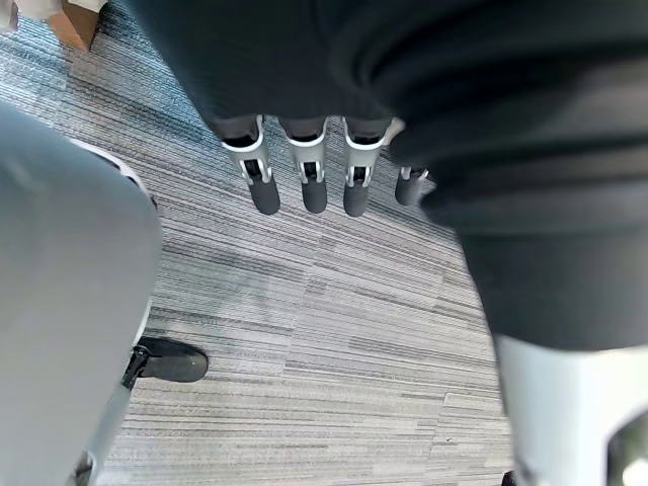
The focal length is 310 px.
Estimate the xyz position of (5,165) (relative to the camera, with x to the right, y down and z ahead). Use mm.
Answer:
(-134, -35, 124)

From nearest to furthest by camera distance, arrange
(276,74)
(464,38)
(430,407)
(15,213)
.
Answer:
(464,38) → (276,74) → (15,213) → (430,407)

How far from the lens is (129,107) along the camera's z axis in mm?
465

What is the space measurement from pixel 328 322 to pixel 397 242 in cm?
23.8

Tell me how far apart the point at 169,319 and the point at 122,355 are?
15.35 inches

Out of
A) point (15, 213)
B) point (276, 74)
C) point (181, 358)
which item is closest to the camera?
point (276, 74)

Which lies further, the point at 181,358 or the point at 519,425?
the point at 181,358

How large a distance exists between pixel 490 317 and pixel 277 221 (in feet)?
1.749

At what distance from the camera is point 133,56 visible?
0.464 meters

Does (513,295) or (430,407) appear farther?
(430,407)

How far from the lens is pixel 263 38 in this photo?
0.201 feet

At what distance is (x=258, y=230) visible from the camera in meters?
0.562

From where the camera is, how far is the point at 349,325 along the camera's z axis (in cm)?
66.8

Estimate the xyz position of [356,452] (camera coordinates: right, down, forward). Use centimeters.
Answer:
(5.7, 46.9, 71.8)

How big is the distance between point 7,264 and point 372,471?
84.8 cm

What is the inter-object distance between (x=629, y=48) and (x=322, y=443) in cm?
78.2

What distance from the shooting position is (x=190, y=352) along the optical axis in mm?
542

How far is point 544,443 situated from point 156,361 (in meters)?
0.590

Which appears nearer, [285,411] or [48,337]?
[48,337]

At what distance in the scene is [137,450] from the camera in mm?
519

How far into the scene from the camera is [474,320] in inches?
34.28

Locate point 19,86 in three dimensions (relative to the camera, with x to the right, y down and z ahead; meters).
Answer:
(-0.426, -0.225, 0.411)

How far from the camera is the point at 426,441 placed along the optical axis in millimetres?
830
